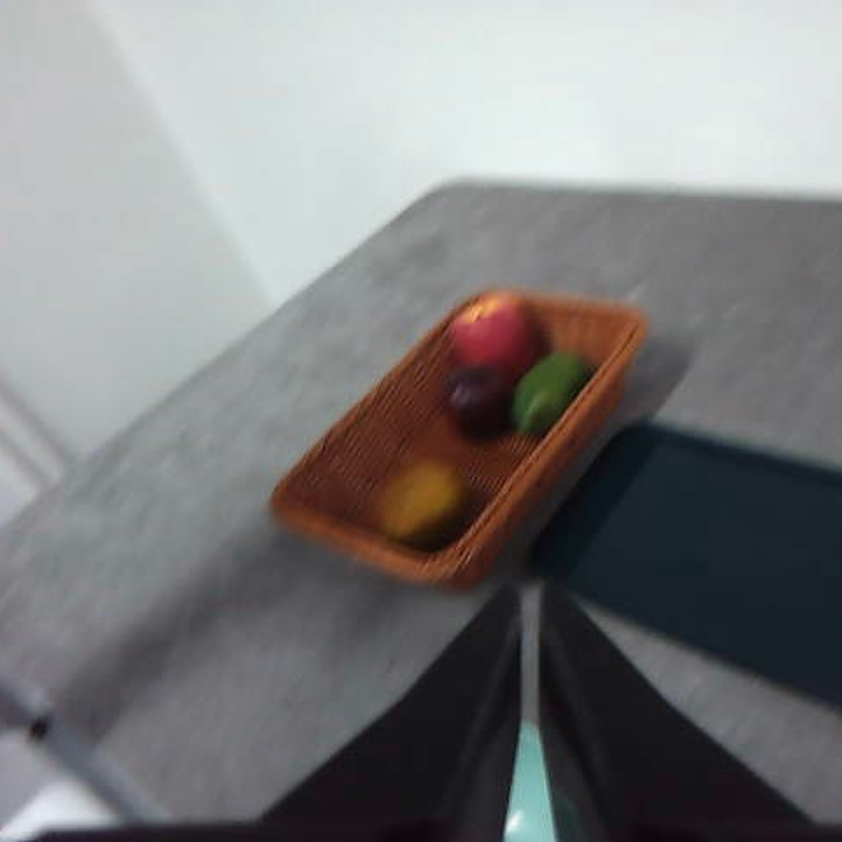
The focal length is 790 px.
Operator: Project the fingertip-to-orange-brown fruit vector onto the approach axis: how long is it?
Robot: 38.7 centimetres
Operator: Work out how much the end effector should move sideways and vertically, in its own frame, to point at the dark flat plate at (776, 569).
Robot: 15.4 centimetres right / 19.2 centimetres down
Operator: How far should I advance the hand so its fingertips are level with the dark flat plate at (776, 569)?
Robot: 31.9 centimetres
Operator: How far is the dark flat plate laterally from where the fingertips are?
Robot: 15.4 centimetres right
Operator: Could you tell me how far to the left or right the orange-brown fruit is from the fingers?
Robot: 7.3 centimetres left
